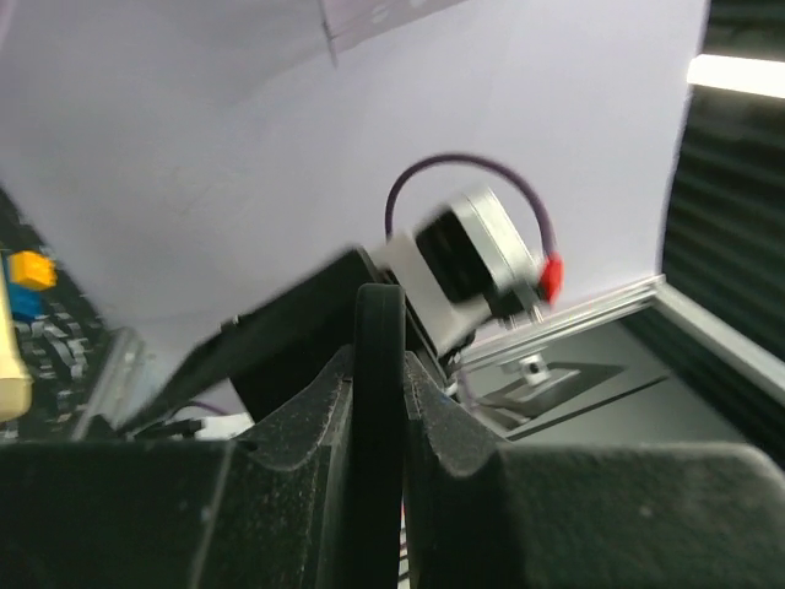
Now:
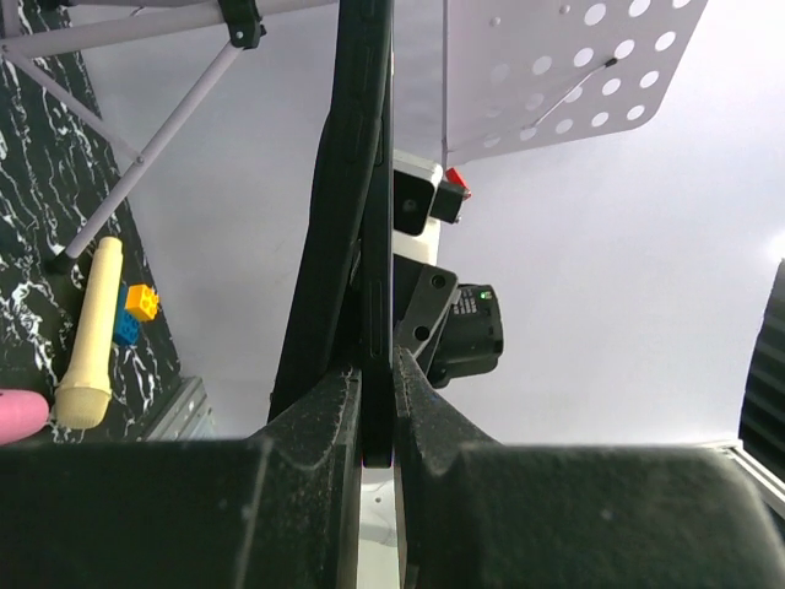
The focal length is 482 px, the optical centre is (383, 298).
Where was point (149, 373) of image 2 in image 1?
[68, 339]
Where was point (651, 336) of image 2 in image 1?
[575, 196]
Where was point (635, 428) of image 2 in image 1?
[569, 286]
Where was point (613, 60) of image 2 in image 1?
out of view
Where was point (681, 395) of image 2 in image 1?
[607, 247]
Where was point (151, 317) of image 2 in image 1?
[49, 284]
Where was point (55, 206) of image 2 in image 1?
out of view
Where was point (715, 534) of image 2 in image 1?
on the gripper
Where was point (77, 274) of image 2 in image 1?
out of view
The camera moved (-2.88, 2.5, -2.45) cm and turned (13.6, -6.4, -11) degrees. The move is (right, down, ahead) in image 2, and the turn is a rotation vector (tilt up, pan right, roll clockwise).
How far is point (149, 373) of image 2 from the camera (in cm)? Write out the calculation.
Same point in image 1: (68, 339)
Lens distortion: small
Without the rotation = (68, 339) rotated by (-13.6, 6.4, 11) degrees = (118, 396)
Disparity in x = 118 - 149 = -31 px
Pixels from centre = 118 - 383 = -265 px
Depth = (focal length * move right - pixels from centre * move ahead) / disparity = (482 * (-2.88) - (-265) * (-2.45)) / (-31) = (-1388.16 - 649.25) / (-31) = -2037.41 / (-31) = 65.7 cm
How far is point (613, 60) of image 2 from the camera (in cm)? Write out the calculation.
Same point in image 1: out of view, so can't triangulate
Depth ≈ 49.5 cm
